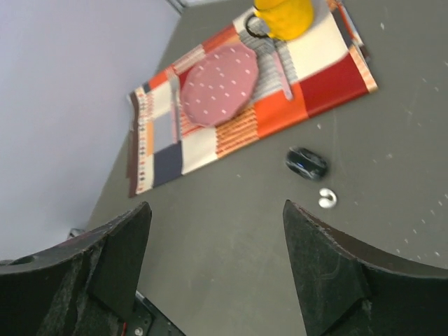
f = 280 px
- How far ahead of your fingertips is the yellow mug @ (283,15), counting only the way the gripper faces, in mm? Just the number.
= 425
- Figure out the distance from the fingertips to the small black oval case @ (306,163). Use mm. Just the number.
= 288
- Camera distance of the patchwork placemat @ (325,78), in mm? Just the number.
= 451
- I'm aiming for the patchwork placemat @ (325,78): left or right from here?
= right
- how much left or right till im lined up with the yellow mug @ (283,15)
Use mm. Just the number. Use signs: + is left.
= -108
